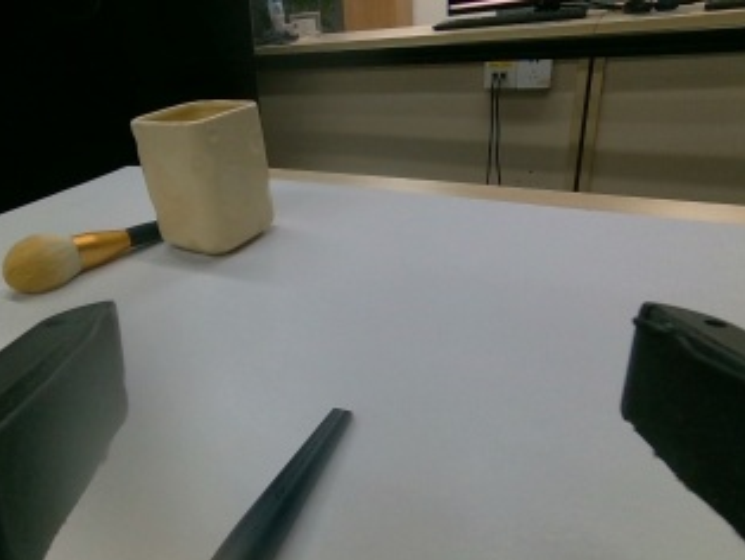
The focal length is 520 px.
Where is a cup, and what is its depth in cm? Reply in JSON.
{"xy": [200, 136], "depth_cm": 36.9}
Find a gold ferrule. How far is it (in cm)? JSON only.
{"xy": [103, 245], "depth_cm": 42.2}
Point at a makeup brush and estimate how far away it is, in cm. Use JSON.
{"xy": [48, 257], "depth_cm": 38.7}
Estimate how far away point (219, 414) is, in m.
0.253
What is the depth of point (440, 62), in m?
1.430
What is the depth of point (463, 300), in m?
0.322
